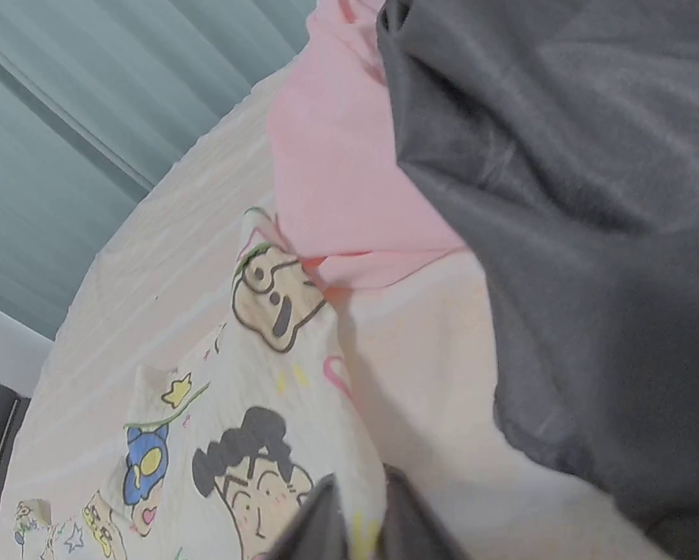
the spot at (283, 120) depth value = 142 mm.
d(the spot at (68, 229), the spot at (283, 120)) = 1798 mm.
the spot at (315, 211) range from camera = 128 mm.
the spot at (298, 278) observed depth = 124 mm.
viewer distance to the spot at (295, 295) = 120 mm.
